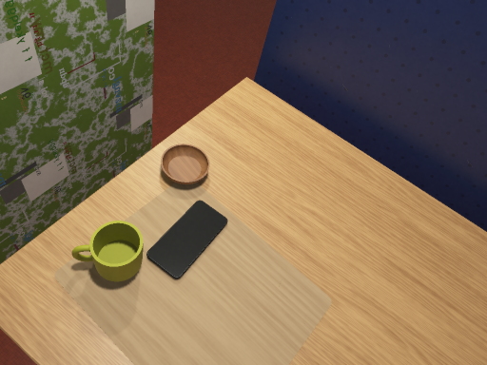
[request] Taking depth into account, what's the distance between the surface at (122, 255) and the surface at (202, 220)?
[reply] 5.9 inches
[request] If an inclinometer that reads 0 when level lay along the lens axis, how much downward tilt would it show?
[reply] 53 deg
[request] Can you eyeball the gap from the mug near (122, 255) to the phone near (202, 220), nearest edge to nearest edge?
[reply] 0.3 inches
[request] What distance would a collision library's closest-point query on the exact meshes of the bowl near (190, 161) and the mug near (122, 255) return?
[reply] 5.3 inches
